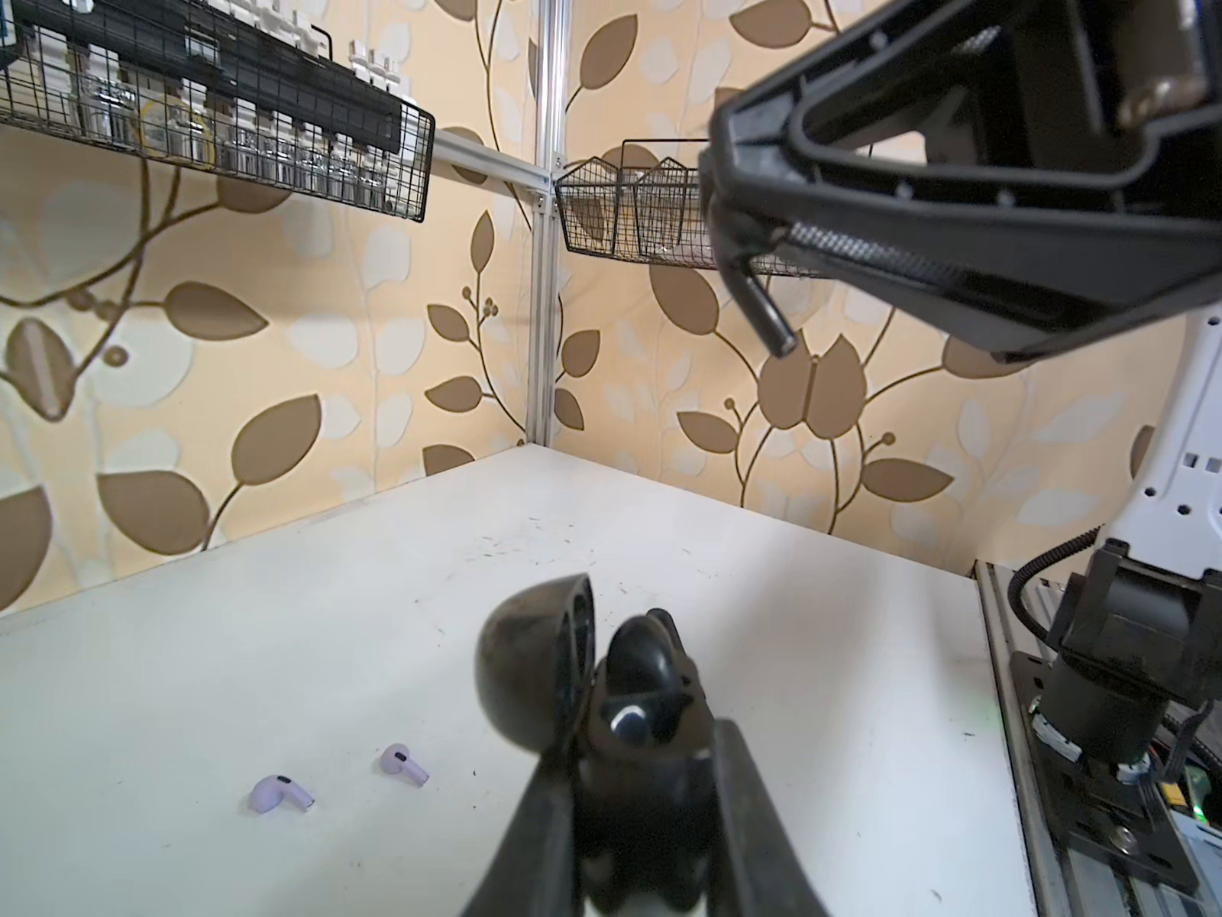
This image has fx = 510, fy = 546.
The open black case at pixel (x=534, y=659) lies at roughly 8 cm from the camera.
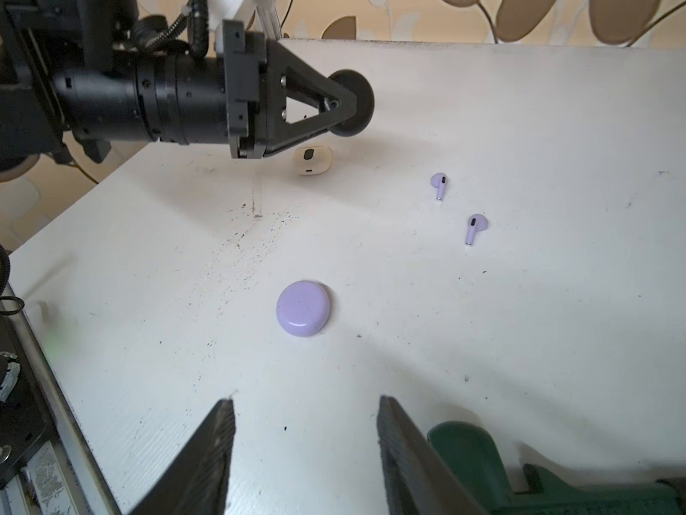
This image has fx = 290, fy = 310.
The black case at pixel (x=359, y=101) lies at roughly 25 cm from the camera.
